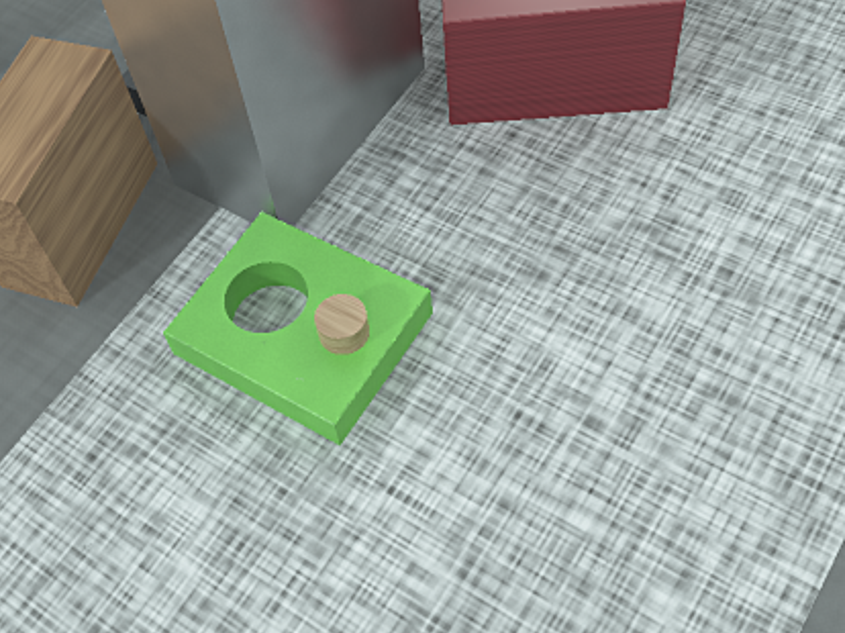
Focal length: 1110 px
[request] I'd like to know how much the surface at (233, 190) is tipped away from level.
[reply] 90°
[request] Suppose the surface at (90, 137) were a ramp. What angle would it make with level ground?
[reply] 90°
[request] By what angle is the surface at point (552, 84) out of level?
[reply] 90°
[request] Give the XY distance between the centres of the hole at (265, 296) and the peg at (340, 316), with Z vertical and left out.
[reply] 3.1 cm
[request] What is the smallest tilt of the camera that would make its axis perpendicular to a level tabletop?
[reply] 33°
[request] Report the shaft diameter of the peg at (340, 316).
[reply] 1.7 cm
